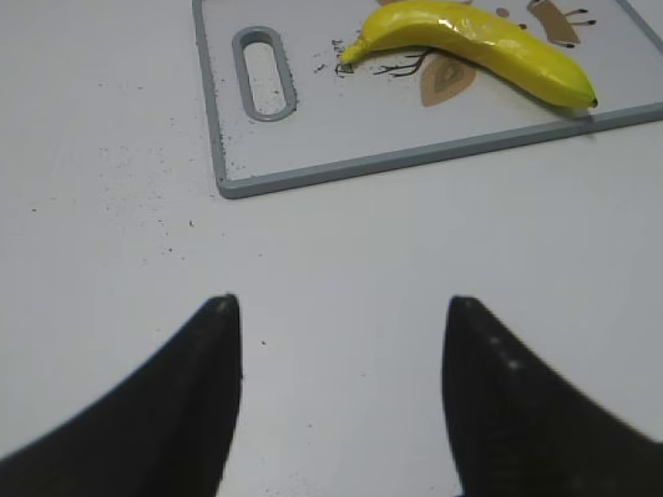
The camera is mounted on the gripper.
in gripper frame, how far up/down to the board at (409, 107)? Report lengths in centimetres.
3.1 centimetres down
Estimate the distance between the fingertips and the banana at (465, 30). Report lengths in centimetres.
roughly 36.6 centimetres
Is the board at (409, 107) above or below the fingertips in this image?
above
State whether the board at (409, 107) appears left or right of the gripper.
right
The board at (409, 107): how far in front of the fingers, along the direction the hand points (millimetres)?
roughly 326 millimetres
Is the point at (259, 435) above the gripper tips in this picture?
no
